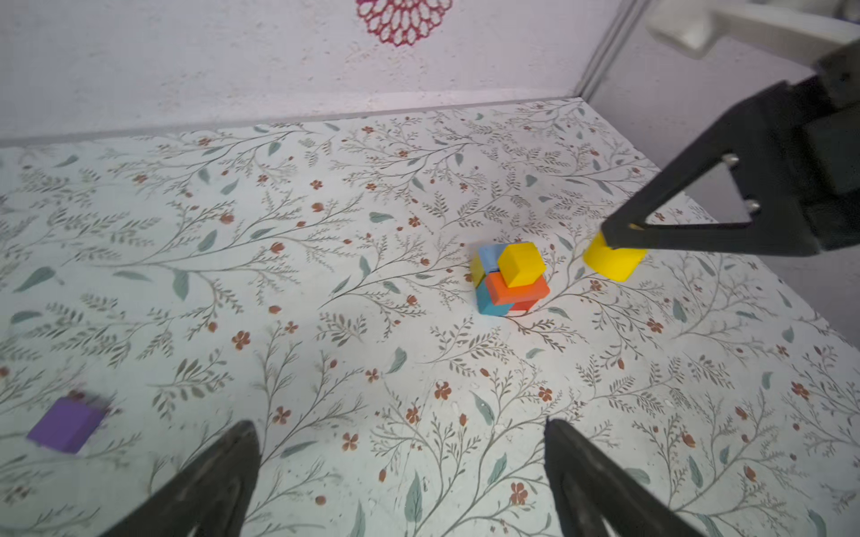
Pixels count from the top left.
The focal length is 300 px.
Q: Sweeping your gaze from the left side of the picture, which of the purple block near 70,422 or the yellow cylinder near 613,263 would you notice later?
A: the yellow cylinder
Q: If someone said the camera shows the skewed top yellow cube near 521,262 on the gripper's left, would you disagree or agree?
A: disagree
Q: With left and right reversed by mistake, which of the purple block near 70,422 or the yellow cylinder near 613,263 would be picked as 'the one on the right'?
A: the purple block
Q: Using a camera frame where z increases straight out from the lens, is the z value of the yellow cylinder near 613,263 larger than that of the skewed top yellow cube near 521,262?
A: no
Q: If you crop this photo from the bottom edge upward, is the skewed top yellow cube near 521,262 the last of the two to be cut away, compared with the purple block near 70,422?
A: yes
